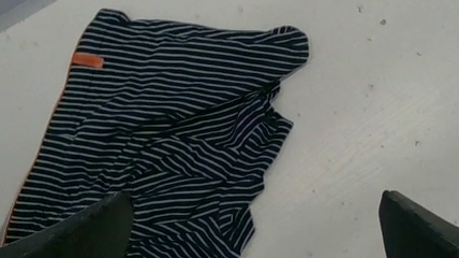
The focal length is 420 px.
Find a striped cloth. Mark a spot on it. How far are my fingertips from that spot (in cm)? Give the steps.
Where the fingertips would meet: pixel (257, 197), depth ~ 14.8 cm
Striped cloth: pixel (174, 125), depth ~ 38.8 cm
Forward = object depth - fingertip depth = 38.8 - 14.8 = 24.0 cm
Right of the fingertips ~ -9.0 cm
Down from the fingertips ~ -2.7 cm
Straight-line distance = sqrt(forward**2 + right**2 + down**2) = sqrt(24.0**2 + (-9.0)**2 + (-2.7)**2) = 25.8 cm
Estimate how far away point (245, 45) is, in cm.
40.4
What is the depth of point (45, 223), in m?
0.370
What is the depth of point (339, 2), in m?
0.424
